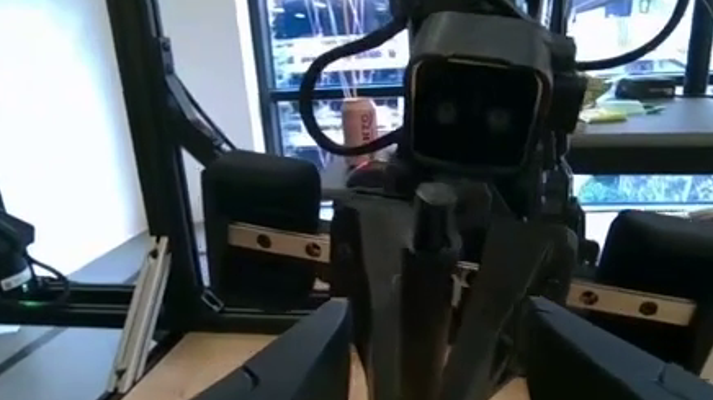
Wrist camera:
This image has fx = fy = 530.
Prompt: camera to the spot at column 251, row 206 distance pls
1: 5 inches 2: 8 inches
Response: 2: 8 inches

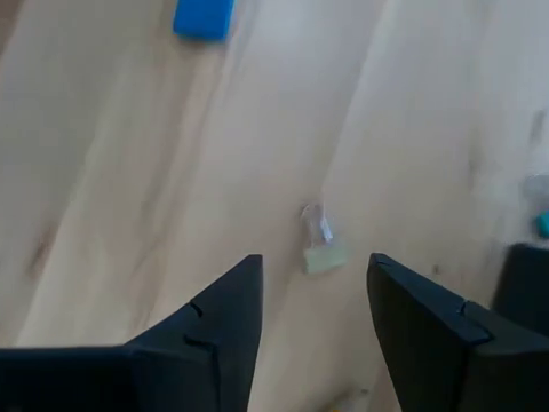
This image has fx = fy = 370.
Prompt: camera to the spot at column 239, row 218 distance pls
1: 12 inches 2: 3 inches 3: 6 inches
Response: 3: 6 inches

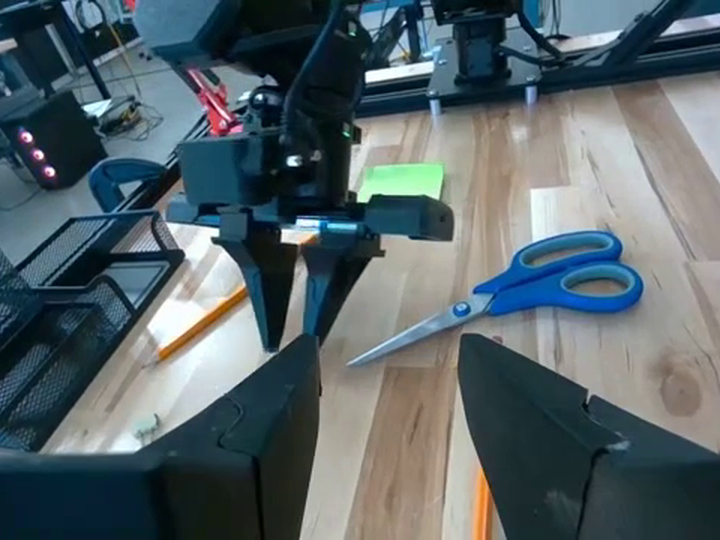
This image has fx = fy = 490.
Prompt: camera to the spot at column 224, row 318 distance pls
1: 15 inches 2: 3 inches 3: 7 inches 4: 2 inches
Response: 1: 15 inches

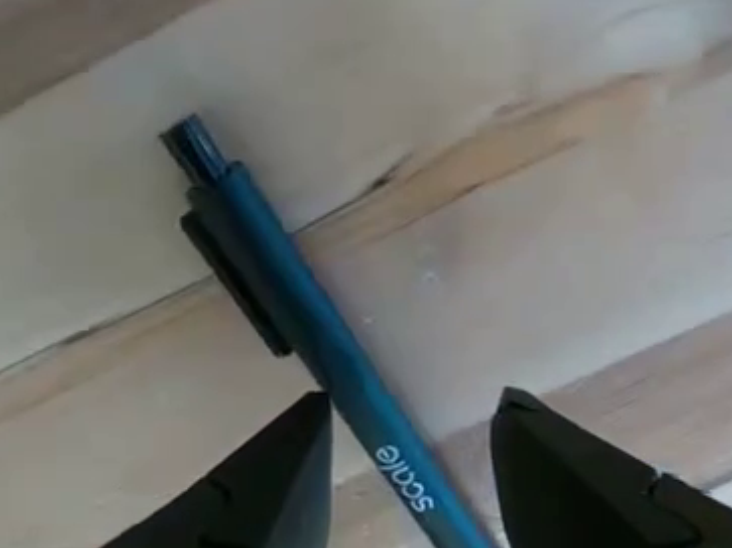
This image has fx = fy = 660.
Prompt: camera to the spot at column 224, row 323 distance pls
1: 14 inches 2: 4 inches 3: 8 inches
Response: 2: 4 inches

